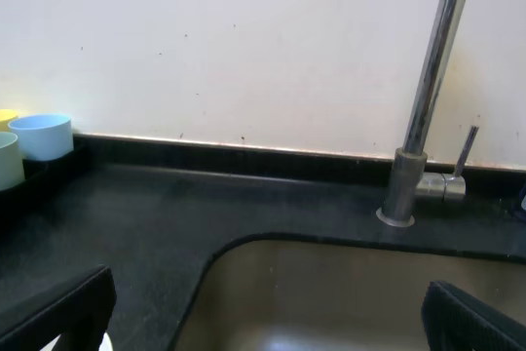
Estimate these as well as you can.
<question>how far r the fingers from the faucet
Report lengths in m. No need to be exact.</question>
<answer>~0.34 meters</answer>
